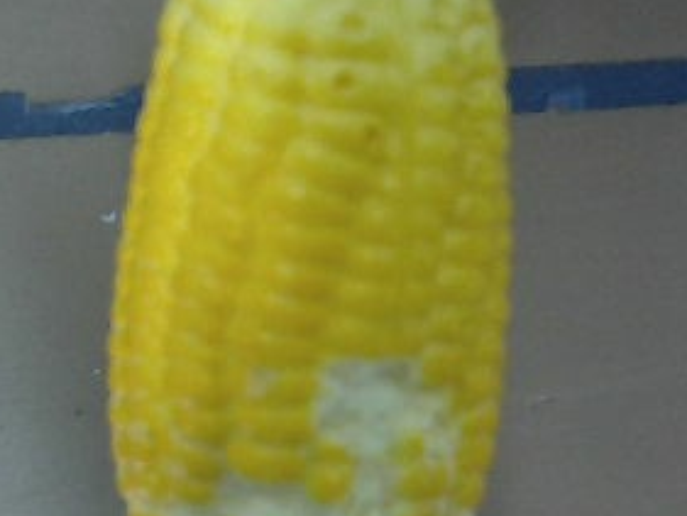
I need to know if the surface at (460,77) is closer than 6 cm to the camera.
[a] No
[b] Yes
[a] No
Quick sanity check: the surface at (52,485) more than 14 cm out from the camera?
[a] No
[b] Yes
[b] Yes
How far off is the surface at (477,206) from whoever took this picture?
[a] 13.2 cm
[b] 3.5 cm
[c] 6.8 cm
[a] 13.2 cm
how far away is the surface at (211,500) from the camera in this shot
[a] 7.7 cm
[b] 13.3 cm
[b] 13.3 cm
